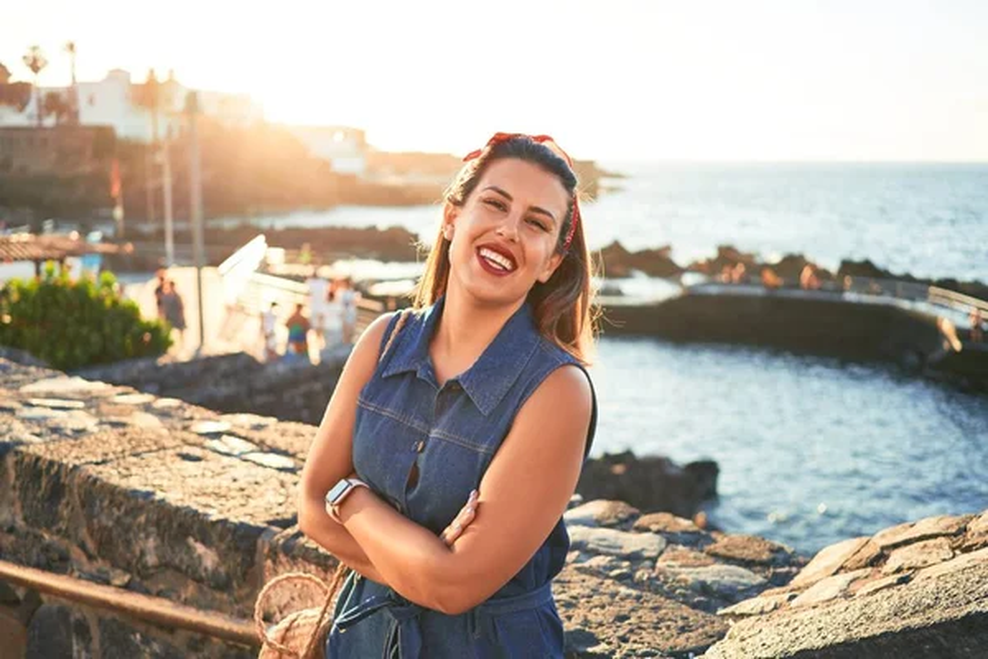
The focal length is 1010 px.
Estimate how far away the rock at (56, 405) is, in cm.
446.1
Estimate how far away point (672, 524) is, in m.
4.035
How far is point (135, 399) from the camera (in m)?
4.689
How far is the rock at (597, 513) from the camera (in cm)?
412.9
